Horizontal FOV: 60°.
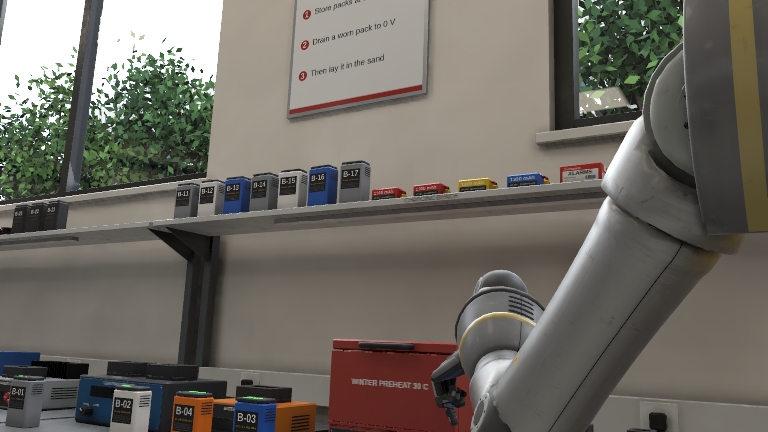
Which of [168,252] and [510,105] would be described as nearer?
[510,105]

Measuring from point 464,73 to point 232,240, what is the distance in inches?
36.28

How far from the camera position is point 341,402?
4.019 ft

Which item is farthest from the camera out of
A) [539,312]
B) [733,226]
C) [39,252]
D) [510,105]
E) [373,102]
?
[39,252]

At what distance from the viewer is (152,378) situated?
1599mm

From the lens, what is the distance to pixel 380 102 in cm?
193.7

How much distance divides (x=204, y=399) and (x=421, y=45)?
114.3 centimetres

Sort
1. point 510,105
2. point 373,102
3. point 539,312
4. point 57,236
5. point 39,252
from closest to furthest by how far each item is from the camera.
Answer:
point 539,312
point 510,105
point 373,102
point 57,236
point 39,252

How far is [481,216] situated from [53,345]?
5.991 feet

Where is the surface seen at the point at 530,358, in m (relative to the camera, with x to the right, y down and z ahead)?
(0.123, 0.120, 0.555)

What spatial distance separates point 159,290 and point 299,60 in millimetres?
927

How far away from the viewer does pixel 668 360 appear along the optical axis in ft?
4.648

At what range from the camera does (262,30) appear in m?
2.261

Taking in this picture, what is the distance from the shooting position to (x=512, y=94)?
1.726m

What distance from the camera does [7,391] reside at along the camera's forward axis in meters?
1.839

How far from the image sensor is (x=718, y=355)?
1.370 meters

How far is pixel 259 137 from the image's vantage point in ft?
7.131

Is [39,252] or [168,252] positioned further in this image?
[39,252]

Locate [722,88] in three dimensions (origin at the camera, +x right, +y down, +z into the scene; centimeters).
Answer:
(19.6, -7.4, 38.1)

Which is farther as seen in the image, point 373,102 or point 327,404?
point 373,102

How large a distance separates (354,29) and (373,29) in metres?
0.072

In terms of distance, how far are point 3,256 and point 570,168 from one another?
2.513m

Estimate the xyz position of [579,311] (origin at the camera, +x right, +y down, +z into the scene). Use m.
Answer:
(0.152, 0.074, 0.512)
